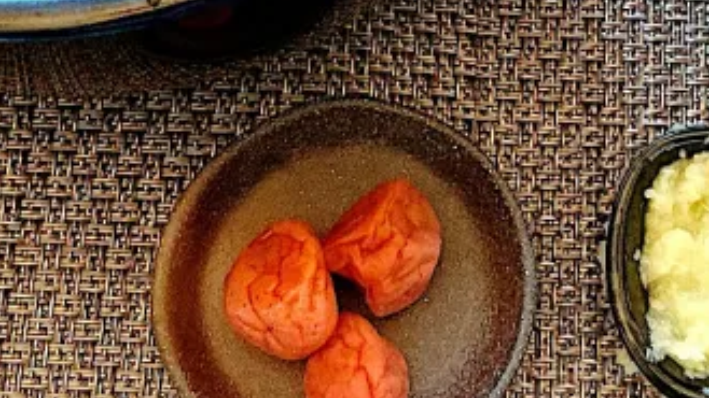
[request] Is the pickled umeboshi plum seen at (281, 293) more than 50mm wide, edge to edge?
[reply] no
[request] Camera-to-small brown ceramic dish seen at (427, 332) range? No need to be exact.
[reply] 400mm
